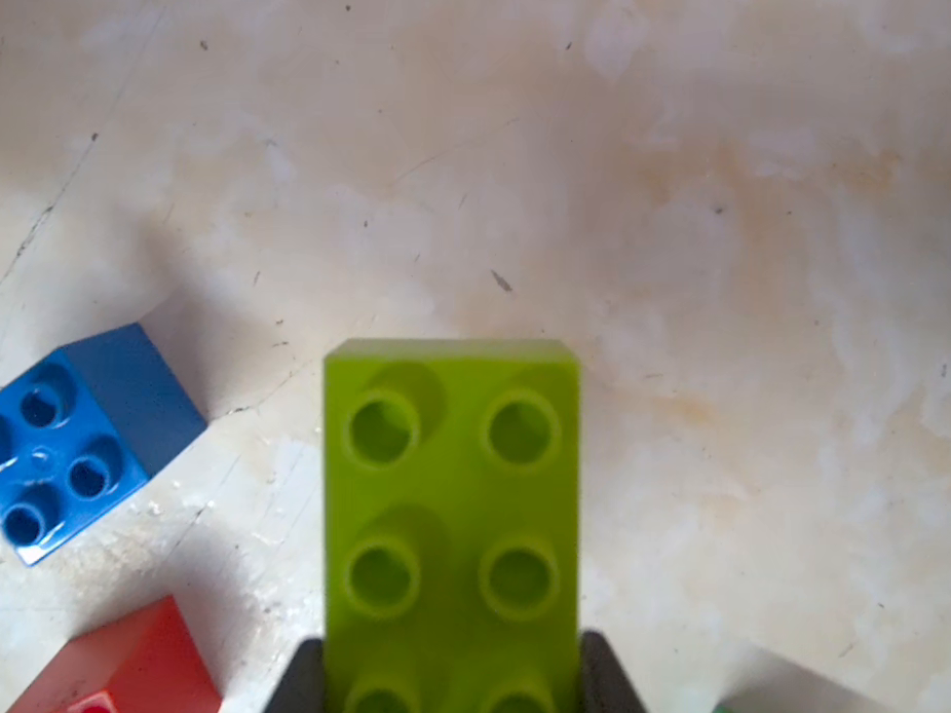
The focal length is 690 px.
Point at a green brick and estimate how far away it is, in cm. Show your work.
Pixel: (452, 419)
Edges: (327, 618), (576, 618)
Apparent size = 576 - 327 = 249 px
True size ≈ 2.9 cm
Depth = focal length × true size / apparent size = 690 × 2.9 / 249 = 8.0 cm
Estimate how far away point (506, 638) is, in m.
0.08
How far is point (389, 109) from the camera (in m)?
0.17
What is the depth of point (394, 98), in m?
0.17
